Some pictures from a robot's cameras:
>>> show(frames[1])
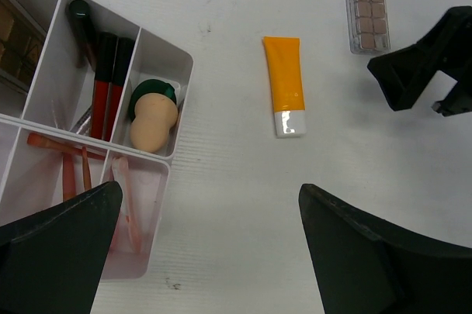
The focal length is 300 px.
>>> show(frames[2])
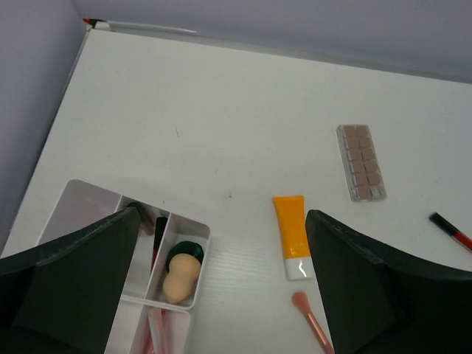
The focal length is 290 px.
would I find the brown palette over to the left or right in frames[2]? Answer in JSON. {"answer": "right"}
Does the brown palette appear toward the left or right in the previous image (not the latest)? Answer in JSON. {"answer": "left"}
